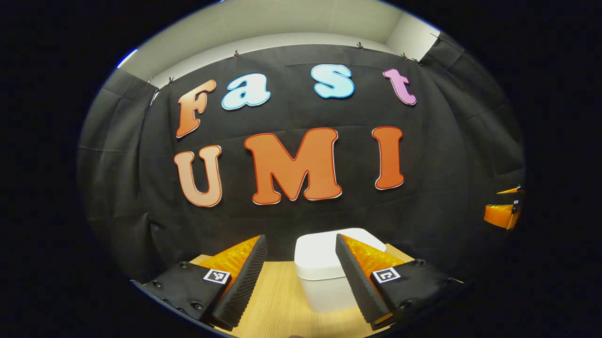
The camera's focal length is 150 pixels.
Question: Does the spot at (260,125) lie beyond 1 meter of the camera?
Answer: No.

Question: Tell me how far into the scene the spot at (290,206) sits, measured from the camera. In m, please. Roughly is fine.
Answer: 0.57 meters.

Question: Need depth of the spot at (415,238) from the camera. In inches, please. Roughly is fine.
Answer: 23 inches.

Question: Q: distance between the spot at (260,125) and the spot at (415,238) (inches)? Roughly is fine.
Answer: 40 inches.

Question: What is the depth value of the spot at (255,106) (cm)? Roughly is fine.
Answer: 55 centimeters.

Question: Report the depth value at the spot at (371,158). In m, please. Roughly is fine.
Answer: 0.55 meters.

